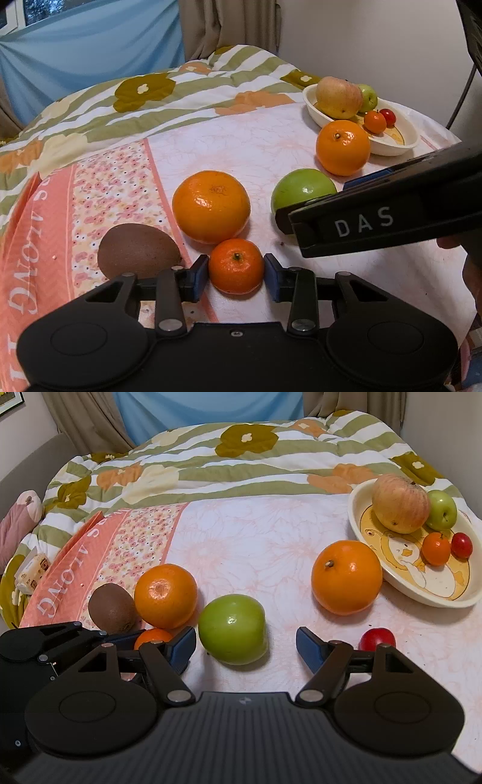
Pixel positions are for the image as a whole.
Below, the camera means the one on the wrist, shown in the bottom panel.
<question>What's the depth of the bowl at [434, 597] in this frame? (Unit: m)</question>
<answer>0.137</answer>
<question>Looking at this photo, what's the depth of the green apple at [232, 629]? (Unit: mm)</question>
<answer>144</answer>
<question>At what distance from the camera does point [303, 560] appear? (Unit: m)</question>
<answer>0.222</answer>
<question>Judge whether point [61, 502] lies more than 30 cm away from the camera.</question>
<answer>Yes</answer>
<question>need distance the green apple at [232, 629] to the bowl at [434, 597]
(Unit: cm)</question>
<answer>16.7</answer>
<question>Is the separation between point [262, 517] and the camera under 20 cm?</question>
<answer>No</answer>
